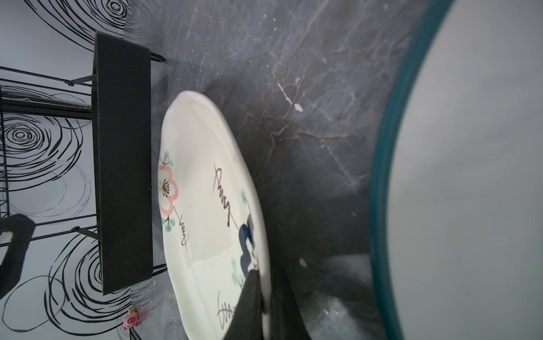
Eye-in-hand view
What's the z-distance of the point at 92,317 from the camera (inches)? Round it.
Roughly 23in
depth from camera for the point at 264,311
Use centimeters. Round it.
Roughly 8cm
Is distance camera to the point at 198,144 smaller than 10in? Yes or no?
Yes
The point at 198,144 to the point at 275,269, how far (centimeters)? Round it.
Roughly 11cm
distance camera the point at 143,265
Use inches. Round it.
Roughly 9in
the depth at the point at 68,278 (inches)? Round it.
Roughly 23in
